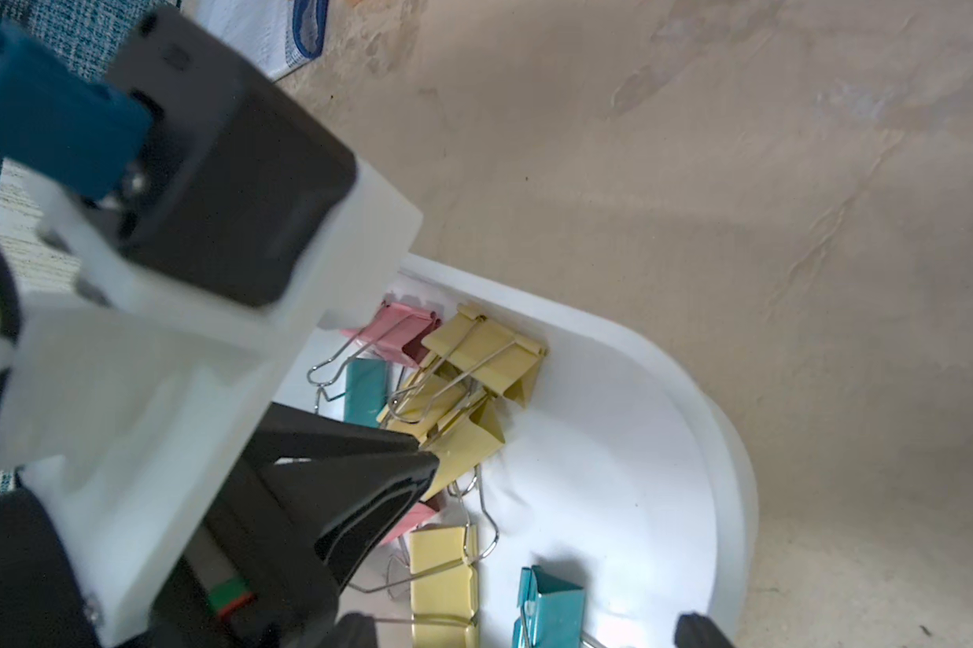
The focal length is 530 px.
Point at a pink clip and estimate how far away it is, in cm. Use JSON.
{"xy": [399, 327], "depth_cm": 25.9}
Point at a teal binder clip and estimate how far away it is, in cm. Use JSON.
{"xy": [550, 599], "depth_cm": 19.1}
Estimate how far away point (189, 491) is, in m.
0.101
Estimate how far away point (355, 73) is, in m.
0.340
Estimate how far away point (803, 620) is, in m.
0.157
